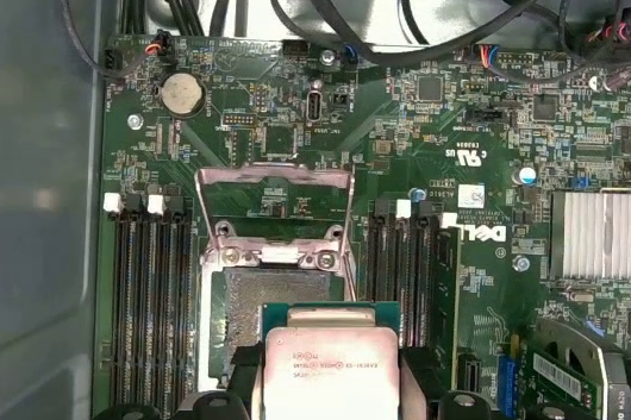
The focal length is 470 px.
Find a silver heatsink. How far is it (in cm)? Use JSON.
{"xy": [601, 236], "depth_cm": 22.6}
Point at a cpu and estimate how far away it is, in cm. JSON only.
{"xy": [331, 383], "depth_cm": 14.3}
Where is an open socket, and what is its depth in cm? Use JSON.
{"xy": [254, 289], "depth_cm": 23.1}
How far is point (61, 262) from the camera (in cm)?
20.5
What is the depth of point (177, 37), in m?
0.237
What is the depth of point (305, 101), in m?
0.236
